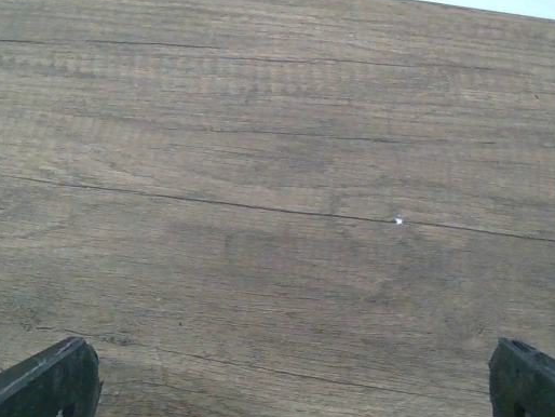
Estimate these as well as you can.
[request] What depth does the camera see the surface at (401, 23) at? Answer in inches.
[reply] 11.0 inches
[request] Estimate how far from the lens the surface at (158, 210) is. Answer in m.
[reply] 0.220 metres
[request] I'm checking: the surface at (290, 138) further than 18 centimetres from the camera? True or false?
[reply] true
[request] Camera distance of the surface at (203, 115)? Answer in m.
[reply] 0.243 metres
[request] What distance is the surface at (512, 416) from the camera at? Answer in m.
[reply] 0.084 metres
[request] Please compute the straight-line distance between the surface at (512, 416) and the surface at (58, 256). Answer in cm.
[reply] 20.0 centimetres
